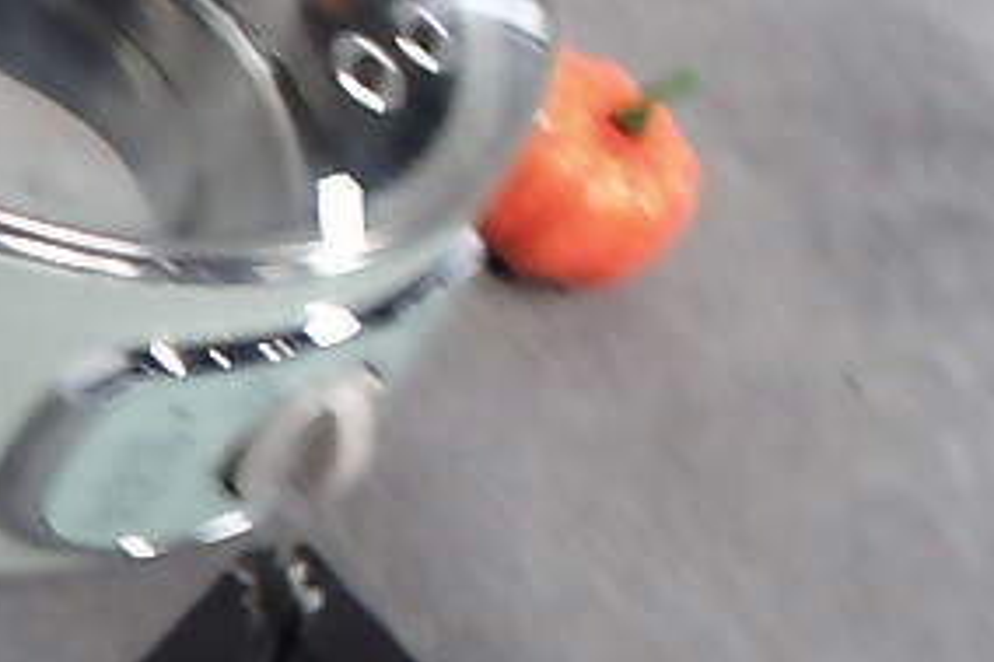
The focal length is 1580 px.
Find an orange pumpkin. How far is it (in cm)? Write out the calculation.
Location: (596, 197)
Edge pixels: (556, 283), (647, 93)
Size in pixels = sqrt((647 - 556)**2 + (283 - 93)**2) = 211 px
Real size ~ 7.1 cm
Distance from the camera = focal length * real size / size in pixels = 1580 * 7.1 / 211 = 53.2 cm
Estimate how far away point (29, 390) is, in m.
0.30
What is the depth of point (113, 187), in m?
0.47
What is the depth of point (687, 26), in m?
0.68
